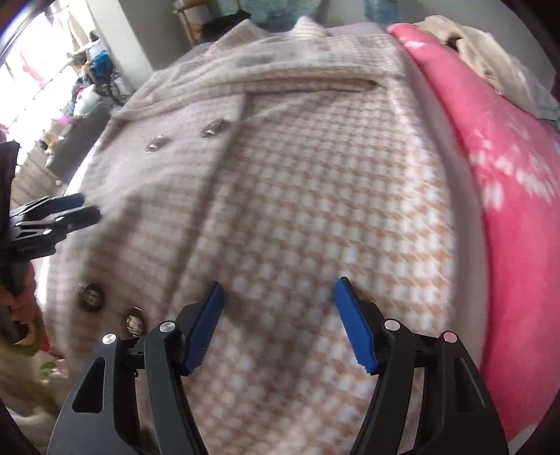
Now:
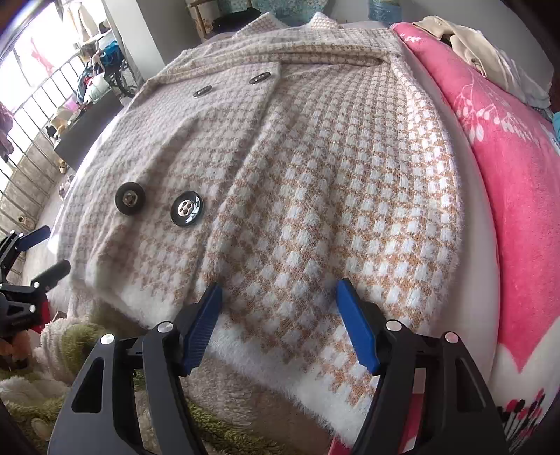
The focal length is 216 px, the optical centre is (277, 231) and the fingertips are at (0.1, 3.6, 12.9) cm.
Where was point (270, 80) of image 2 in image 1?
[223, 133]
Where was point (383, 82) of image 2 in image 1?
[376, 119]
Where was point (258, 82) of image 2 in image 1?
[209, 136]
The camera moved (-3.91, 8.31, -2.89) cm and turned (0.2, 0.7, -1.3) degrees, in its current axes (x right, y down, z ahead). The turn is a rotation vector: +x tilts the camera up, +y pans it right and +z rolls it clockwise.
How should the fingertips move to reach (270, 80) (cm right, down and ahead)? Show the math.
Match in image 1: (223, 133)
Lens distortion: too large to triangulate
Depth by eye ≈ 19.7 cm
Right of the camera ≈ -0.8 cm
Down from the camera ≈ -16.8 cm
From the fingertips = (right, down, depth) - fingertips = (-0.8, -16.8, 19.7) - (0.1, 3.6, 12.9) = (-0.9, -20.4, 6.8) cm
Would the fingertips close on that exact spot? no
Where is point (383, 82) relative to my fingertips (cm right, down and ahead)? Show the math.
Match in image 1: (376, 119)
Lens distortion: too large to triangulate
Depth by eye ≈ 18.7 cm
Right of the camera ≈ 12.6 cm
Down from the camera ≈ -17.8 cm
From the fingertips = (right, down, depth) - fingertips = (12.6, -17.8, 18.7) - (0.1, 3.6, 12.9) = (12.5, -21.4, 5.8) cm
Would the fingertips close on that exact spot? no
